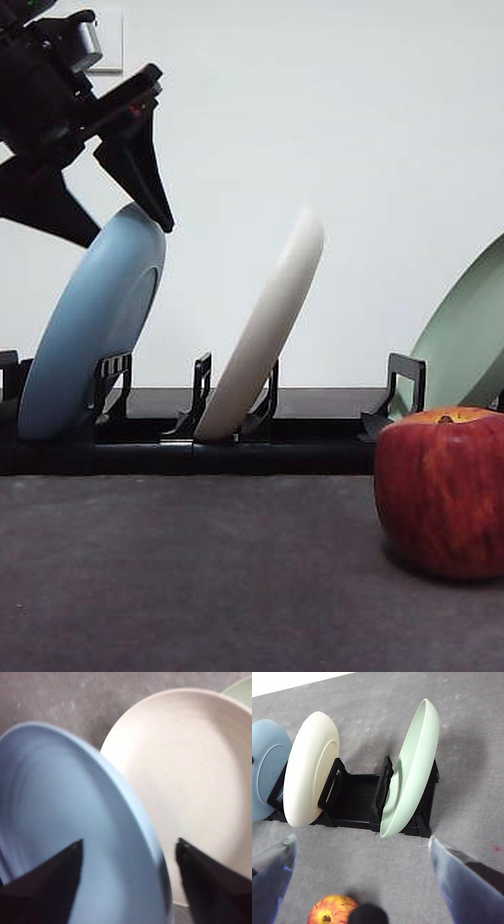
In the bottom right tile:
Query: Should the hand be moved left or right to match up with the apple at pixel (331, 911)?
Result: left
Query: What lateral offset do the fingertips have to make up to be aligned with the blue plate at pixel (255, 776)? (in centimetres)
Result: left 18.3cm
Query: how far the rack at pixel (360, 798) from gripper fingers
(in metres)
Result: 0.333m
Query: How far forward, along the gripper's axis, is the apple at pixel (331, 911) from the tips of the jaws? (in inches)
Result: 4.6in
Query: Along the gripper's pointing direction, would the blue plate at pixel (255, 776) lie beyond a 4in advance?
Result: yes
